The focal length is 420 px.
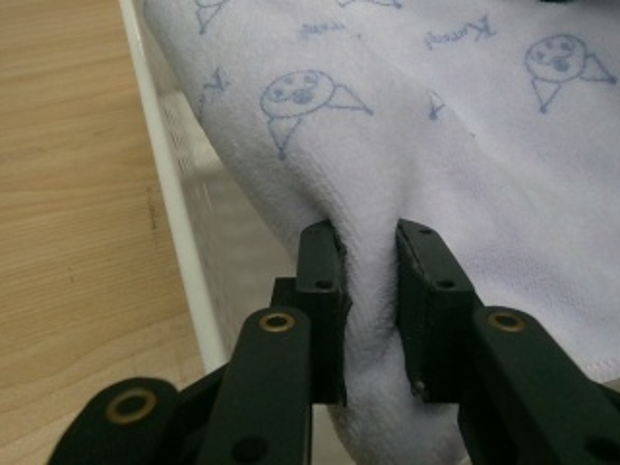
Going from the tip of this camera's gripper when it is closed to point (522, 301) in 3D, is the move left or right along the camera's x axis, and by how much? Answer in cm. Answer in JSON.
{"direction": "right", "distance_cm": 4.8}

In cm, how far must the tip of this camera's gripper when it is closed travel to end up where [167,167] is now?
6.6

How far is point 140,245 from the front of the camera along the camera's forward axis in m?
0.222

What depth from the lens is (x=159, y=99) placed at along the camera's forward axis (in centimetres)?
16.6

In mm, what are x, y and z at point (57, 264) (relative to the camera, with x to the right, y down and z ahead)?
(-128, 16, 216)

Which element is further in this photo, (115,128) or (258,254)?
(115,128)

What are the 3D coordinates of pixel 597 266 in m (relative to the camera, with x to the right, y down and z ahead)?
(0.093, 0.011, 0.132)

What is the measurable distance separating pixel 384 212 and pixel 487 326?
0.035 metres

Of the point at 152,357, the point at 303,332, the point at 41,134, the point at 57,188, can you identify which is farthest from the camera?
the point at 41,134

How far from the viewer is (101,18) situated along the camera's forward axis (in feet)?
1.084

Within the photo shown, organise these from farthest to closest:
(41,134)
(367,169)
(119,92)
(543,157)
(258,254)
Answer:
(119,92) → (41,134) → (258,254) → (543,157) → (367,169)

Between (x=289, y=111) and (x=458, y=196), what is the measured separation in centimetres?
5.5

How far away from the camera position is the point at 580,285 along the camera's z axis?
126 millimetres

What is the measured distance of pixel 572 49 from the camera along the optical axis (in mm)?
156

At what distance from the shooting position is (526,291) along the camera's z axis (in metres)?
0.121

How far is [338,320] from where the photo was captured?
0.253 feet

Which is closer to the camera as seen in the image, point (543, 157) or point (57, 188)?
point (543, 157)

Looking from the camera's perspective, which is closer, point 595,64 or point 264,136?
point 264,136

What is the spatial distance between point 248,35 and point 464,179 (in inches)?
2.90

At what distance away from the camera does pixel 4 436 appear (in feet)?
0.572

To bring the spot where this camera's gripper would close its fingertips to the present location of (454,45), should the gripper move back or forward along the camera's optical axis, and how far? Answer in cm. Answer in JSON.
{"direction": "forward", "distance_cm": 4.9}

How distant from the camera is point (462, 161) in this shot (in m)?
0.126

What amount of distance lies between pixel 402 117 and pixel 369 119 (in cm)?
1.8

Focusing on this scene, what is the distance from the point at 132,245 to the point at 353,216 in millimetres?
165

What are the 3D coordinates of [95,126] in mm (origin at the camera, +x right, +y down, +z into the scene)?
(-135, -67, 268)

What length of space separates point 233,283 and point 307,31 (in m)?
0.124

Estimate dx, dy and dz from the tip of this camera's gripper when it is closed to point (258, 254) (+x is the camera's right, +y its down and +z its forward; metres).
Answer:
(-0.039, 0.009, 0.104)
